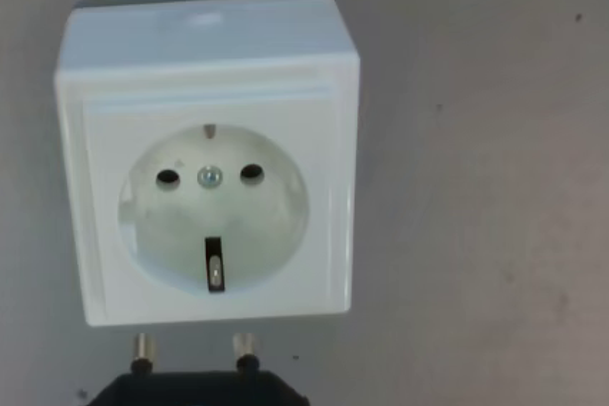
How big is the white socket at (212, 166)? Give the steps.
Physical span ~ 7.4 cm
Edge pixels: (202, 2), (223, 317)
Span in the image = sqrt((223 - 202)**2 + (317 - 2)**2) = 316 px
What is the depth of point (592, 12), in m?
0.21
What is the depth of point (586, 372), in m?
0.26
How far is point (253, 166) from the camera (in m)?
0.20
